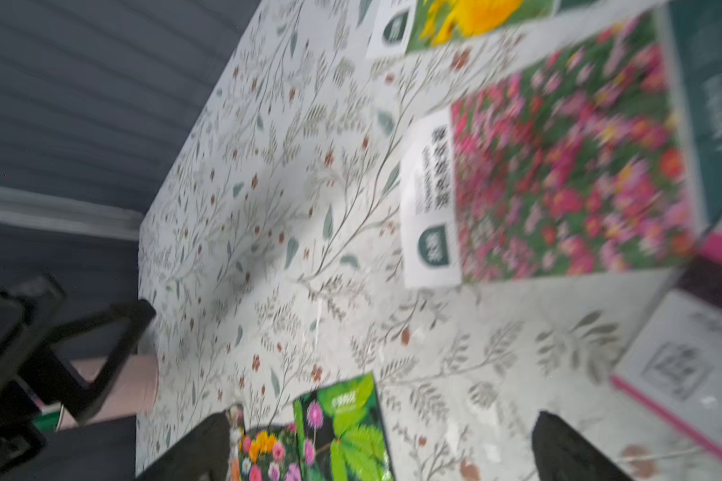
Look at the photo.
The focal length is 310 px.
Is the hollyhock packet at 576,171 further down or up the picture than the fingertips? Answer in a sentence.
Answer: The hollyhock packet at 576,171 is further up in the picture.
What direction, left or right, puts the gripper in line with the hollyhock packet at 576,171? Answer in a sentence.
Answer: With respect to the fingers, the hollyhock packet at 576,171 is located on the right.
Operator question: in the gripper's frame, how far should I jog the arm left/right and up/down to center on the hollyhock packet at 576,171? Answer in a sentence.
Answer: The in-plane displacement from the gripper axis to the hollyhock packet at 576,171 amounts to 97 mm right and 51 mm up.
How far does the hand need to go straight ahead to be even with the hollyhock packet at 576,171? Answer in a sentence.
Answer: Counting only the direction the gripper points, the hollyhock packet at 576,171 is ahead of the jaw tips by 101 mm.
